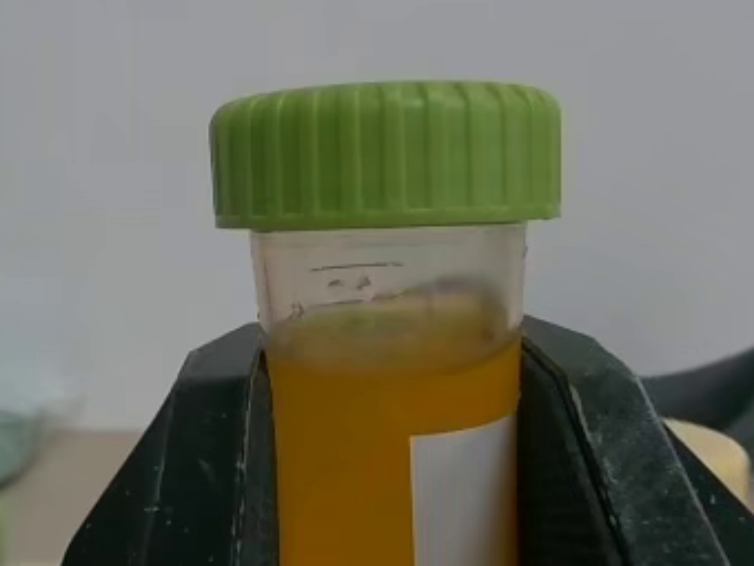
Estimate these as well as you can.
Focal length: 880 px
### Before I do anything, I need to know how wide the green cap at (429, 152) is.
1.1 cm

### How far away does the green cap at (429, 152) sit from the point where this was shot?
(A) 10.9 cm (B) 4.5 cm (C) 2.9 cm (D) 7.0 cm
(D)

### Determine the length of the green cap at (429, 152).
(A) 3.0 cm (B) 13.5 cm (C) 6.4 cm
(A)

